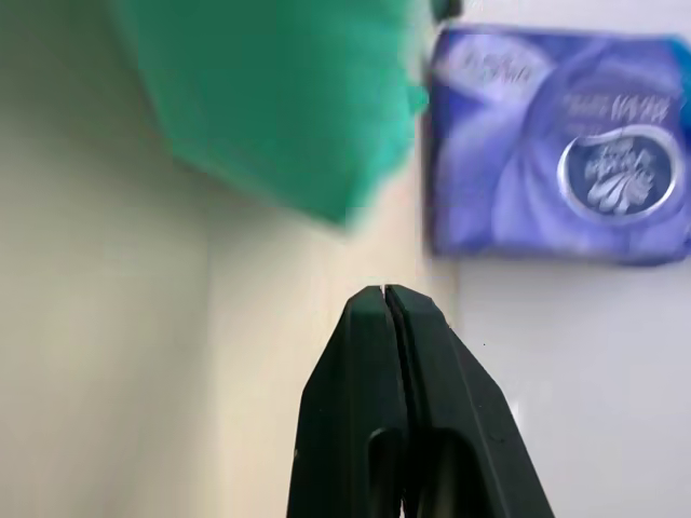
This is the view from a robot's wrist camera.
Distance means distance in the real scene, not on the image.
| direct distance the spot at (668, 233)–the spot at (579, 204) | 8.9 centimetres. |
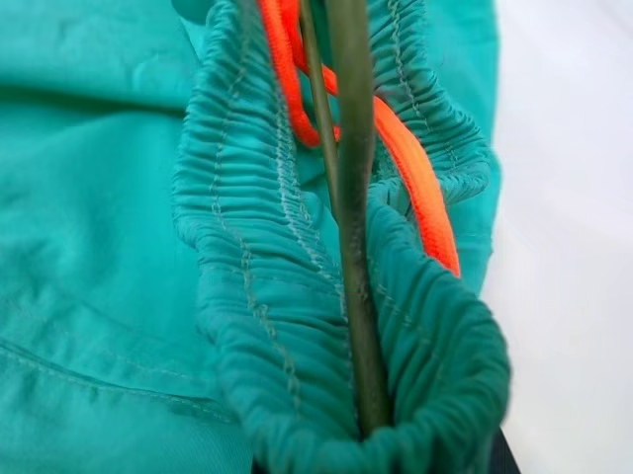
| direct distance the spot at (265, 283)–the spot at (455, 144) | 7.3 centimetres. |
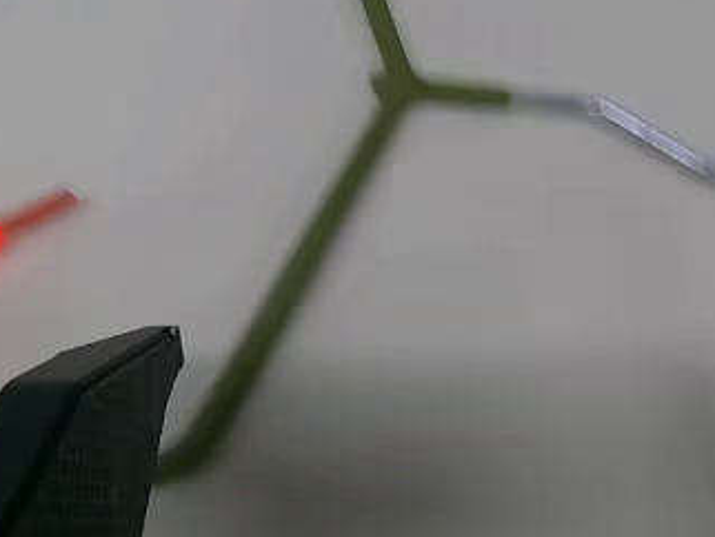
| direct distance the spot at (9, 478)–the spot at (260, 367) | 5.8 centimetres. |
